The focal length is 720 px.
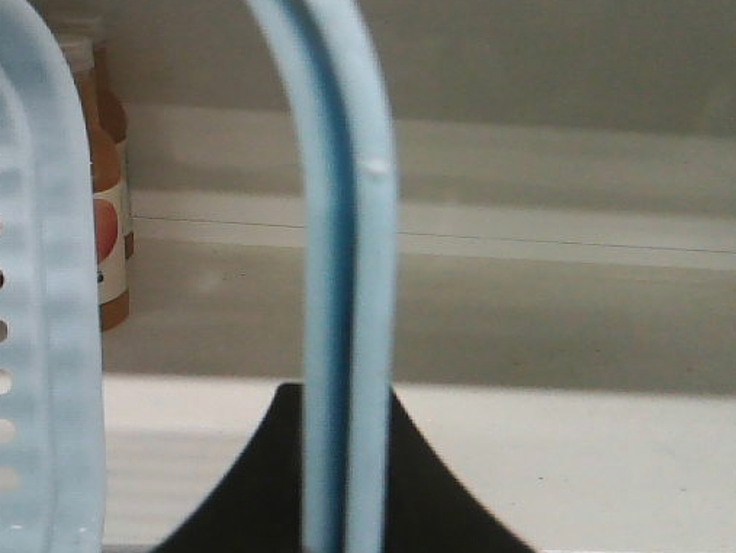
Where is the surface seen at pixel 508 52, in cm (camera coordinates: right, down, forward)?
(11.5, -18.3, 58.6)

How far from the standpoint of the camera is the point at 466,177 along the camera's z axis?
2.084 ft

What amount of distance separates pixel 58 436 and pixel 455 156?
45.7 centimetres

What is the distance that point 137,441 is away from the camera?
414mm

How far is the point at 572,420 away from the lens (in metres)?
0.469

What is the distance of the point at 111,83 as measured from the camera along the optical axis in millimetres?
574

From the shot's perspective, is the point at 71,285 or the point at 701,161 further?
the point at 701,161

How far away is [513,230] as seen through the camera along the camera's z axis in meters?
0.661

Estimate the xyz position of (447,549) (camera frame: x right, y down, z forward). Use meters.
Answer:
(0.008, 0.026, 0.070)

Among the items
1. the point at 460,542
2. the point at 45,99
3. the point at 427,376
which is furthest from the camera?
the point at 427,376

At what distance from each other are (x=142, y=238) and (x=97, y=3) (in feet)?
0.664

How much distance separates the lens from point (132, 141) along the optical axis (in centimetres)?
59.5

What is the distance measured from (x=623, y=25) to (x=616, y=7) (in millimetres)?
16

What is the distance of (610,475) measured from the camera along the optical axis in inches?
16.86

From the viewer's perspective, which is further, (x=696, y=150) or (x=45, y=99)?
(x=696, y=150)

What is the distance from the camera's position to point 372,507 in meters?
0.078

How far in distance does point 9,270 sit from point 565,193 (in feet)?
1.732

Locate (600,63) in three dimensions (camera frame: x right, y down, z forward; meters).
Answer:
(0.191, -0.176, 0.596)

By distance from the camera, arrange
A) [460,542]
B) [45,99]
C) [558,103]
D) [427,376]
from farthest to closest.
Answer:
[558,103], [427,376], [45,99], [460,542]

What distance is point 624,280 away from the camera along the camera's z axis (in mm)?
651

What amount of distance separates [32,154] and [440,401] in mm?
329

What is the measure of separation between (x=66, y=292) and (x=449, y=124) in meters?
0.446

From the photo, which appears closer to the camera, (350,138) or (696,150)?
(350,138)
